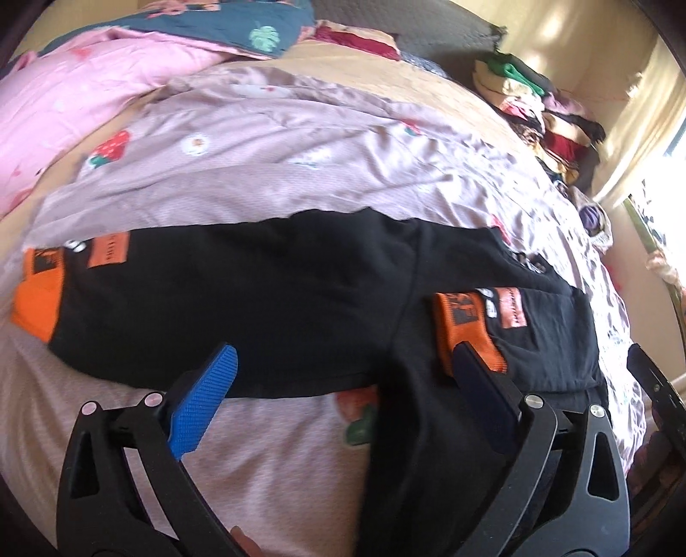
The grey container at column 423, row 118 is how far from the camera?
No grey container in view, so I can't say.
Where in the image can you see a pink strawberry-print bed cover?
column 266, row 163
